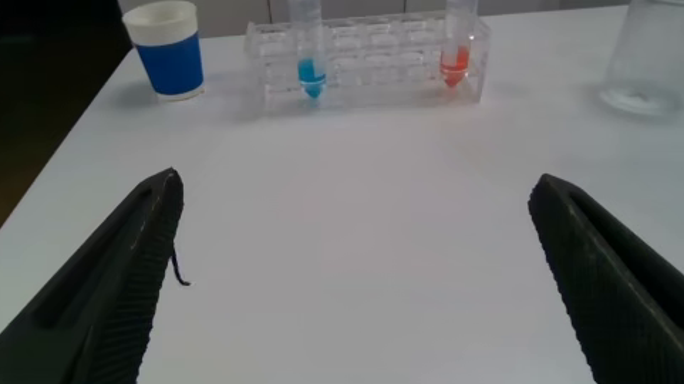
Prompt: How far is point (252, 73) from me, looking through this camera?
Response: Its depth is about 46.9 centimeters.

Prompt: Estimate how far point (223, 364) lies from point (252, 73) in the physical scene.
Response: I'd say 30.4 centimeters.

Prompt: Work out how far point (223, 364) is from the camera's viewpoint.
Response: 26.6 centimeters or so.

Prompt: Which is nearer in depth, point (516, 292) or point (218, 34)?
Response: Pretty sure it's point (516, 292).

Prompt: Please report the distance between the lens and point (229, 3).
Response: Roughly 128.5 centimeters.

